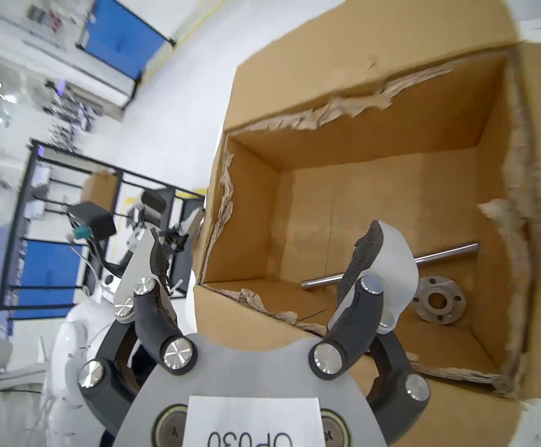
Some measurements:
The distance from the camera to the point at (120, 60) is 3232 millimeters.
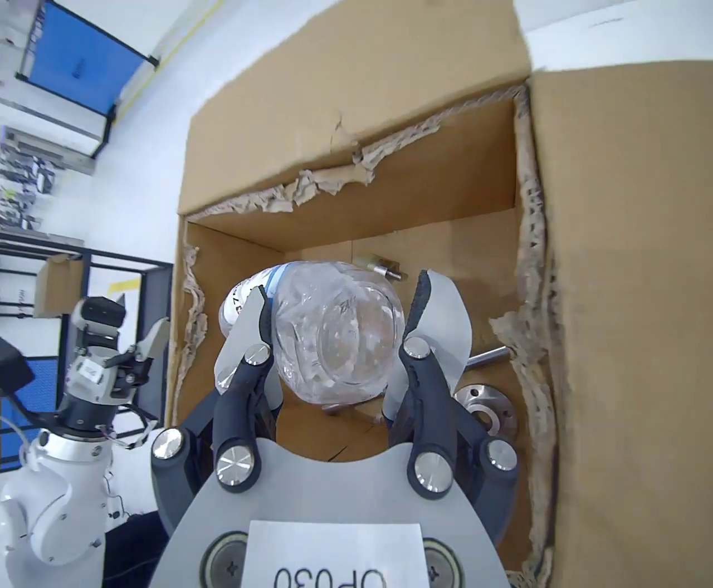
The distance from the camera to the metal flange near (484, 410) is 231 millimeters.
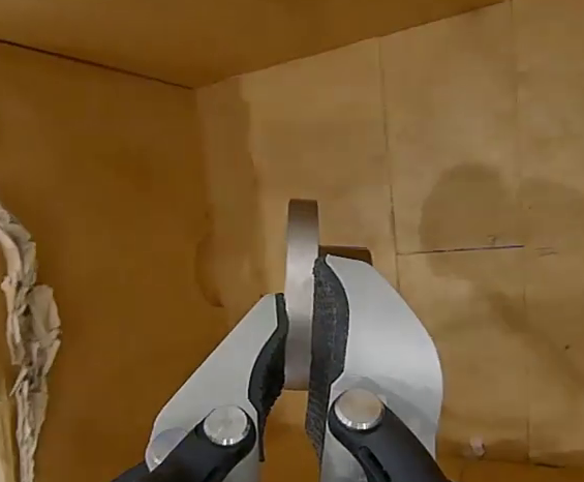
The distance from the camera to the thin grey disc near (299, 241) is 124 millimeters.
